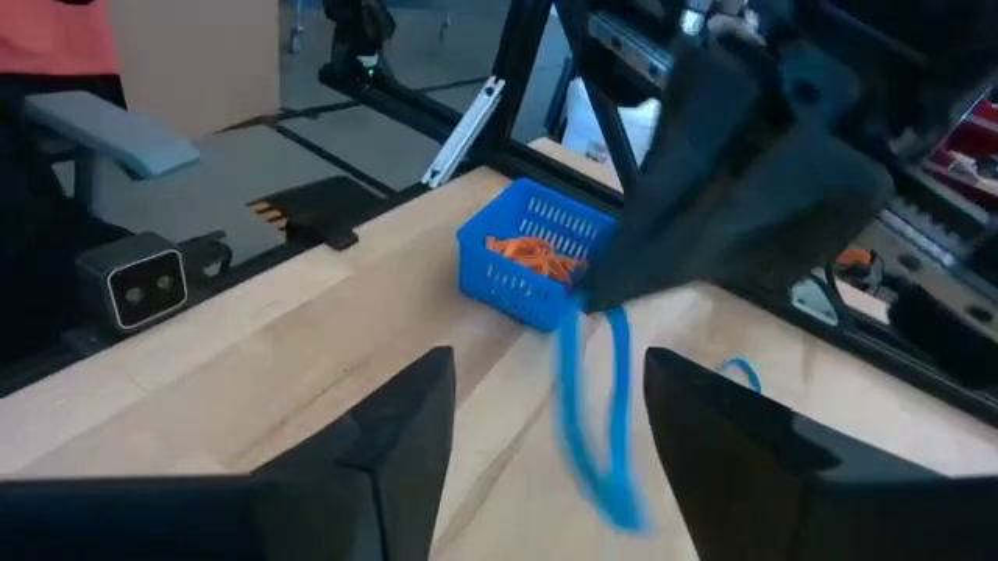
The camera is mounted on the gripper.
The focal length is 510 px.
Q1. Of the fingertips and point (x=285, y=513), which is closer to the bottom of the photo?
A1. Point (x=285, y=513).

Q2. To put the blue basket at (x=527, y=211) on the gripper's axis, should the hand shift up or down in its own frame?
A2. Down.

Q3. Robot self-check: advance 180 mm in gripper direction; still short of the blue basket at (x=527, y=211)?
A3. Yes.

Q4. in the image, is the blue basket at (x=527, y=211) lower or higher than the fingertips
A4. Higher.

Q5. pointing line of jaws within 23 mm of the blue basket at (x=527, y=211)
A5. No.

